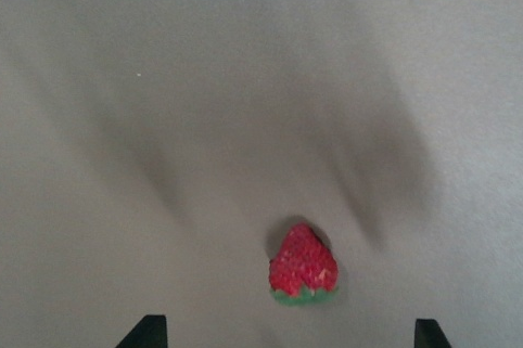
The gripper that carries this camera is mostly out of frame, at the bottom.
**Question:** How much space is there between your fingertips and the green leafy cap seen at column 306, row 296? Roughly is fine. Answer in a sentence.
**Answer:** The green leafy cap seen at column 306, row 296 is 0.03 meters away.

